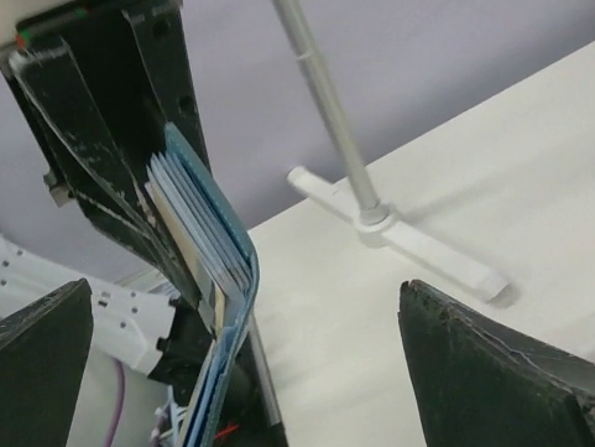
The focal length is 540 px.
Does the surface at (205,125) lie farther from the camera than the holder located at (213,234)? (Y/N)
=> Y
Could you check if the surface at (199,147) is closer to the camera than 30 centimetres? (Y/N)
=> Y
Which is nearer to the camera, would you say: the surface at (16,8) or the surface at (124,239)?
=> The surface at (16,8)
What's the depth to the surface at (501,99)? (Unit: centimetres) A rough figure will do.
=> 76 centimetres
Need to know the nearer one: the surface at (71,147) or the surface at (82,182).
=> The surface at (71,147)
